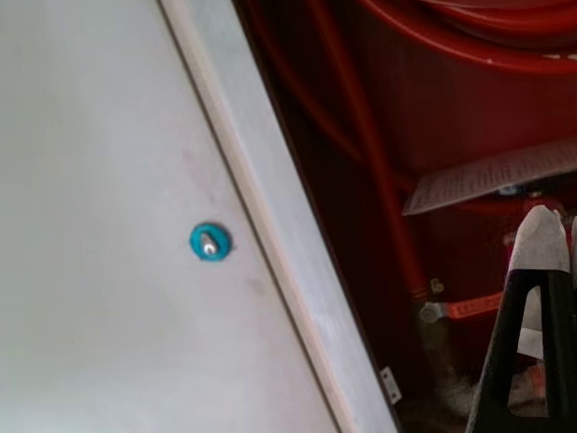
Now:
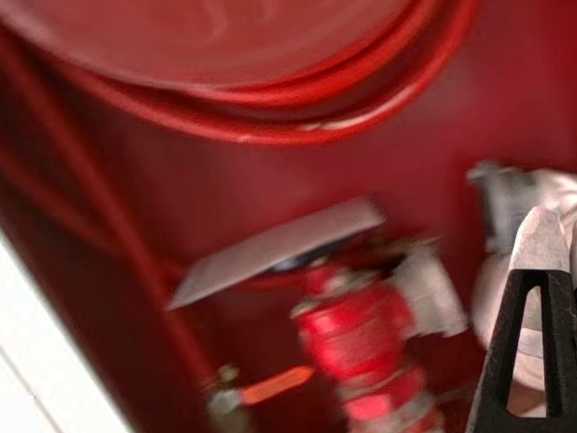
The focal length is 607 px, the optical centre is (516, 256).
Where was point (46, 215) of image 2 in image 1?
[310, 115]
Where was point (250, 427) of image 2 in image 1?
[448, 340]
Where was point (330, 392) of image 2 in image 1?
hidden
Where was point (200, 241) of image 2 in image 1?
[428, 158]
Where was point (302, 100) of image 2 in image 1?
[550, 27]
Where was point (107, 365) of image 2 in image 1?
[342, 259]
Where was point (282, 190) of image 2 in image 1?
[510, 118]
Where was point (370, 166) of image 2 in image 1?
out of view
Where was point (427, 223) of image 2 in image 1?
out of view
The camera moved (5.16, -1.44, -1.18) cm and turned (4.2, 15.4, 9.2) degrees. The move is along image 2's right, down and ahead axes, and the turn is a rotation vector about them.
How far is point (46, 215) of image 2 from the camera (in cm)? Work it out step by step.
Match in image 1: (310, 115)
Lens distortion: too large to triangulate
Depth: about 52.4 cm
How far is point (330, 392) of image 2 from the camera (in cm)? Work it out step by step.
Match in image 1: hidden, so can't triangulate
Depth: about 69.7 cm
